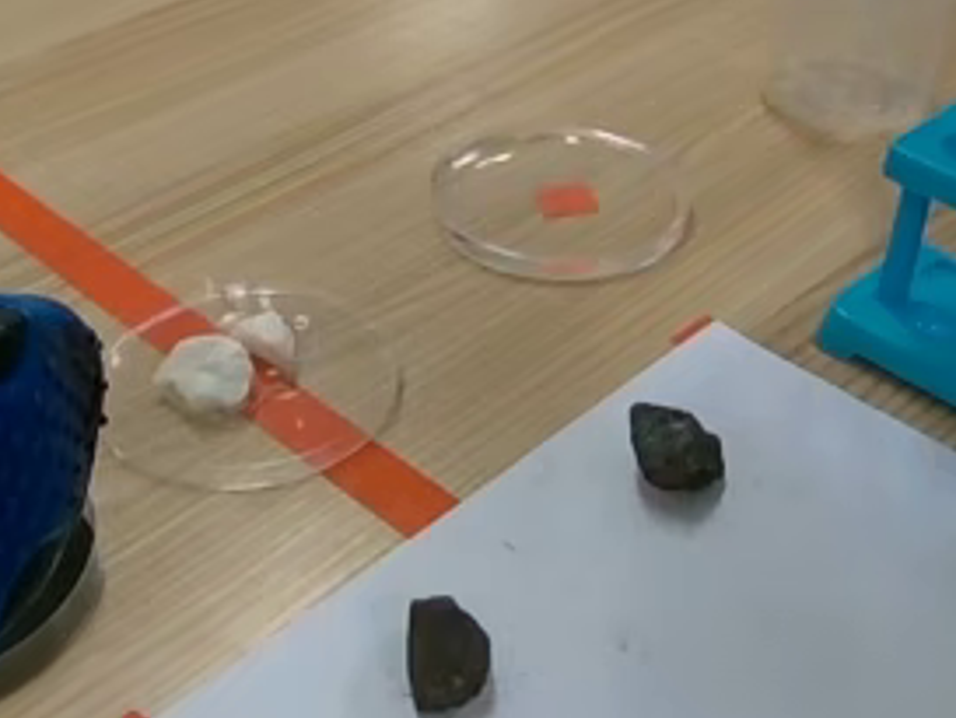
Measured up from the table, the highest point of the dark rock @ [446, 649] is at 1.7 cm.
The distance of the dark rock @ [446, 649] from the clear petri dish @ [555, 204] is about 21.3 cm.
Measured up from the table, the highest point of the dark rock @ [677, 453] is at 1.8 cm.
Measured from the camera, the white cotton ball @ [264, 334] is 41.1 cm away.
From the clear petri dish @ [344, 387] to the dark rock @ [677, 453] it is 10.4 cm.
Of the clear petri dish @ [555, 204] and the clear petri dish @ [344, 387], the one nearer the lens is the clear petri dish @ [344, 387].
